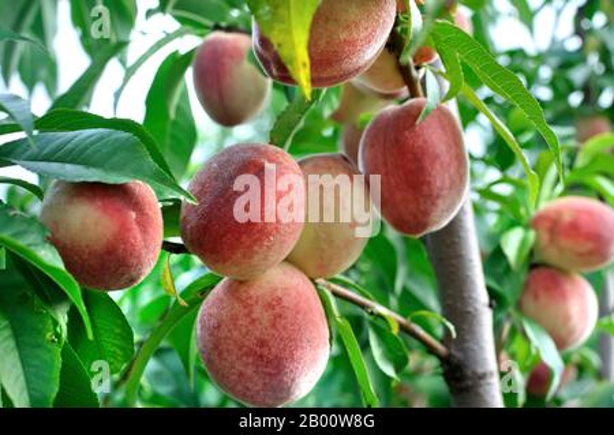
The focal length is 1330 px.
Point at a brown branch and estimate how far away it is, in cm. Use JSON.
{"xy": [388, 314], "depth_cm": 74.6}
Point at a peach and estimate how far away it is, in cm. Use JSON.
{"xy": [264, 337], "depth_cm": 65.8}
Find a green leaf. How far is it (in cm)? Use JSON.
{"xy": [497, 79], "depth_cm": 63.7}
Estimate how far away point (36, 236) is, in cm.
55.1
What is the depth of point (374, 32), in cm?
60.1
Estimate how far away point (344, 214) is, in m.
0.697
